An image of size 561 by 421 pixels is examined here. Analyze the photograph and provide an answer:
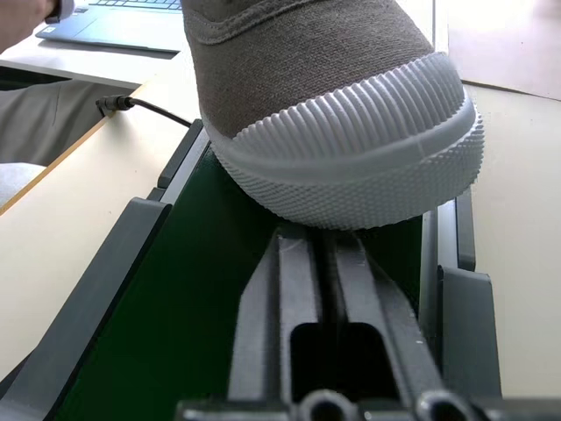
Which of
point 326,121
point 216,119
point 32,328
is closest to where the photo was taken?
point 326,121

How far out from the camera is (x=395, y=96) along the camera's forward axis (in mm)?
67

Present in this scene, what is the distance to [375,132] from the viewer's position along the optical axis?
6.6 cm

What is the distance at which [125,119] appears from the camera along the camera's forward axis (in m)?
0.250

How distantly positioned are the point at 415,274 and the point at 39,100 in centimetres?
67.3

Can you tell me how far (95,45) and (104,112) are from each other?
12.66 inches

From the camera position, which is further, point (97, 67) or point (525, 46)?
point (97, 67)

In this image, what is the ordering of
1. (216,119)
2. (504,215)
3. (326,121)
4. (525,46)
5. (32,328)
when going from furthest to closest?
(525,46) > (504,215) > (32,328) > (216,119) > (326,121)

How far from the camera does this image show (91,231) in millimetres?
190

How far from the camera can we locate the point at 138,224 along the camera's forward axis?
0.108 meters

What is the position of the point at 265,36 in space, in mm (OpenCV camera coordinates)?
(-3, -41, 80)

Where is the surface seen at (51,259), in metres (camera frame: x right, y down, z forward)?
(-0.120, 0.024, 0.180)

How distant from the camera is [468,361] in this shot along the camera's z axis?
0.079 meters

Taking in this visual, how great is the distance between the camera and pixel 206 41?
3.61 inches

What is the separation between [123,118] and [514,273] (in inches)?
10.30

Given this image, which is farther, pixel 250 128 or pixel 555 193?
pixel 555 193

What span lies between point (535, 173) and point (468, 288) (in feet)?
0.515

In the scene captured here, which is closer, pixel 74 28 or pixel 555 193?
pixel 555 193

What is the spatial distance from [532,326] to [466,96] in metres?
0.119

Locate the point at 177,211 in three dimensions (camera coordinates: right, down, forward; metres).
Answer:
(-0.033, 0.000, 0.110)

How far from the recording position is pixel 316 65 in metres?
0.074

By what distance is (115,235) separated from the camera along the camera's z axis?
0.108m
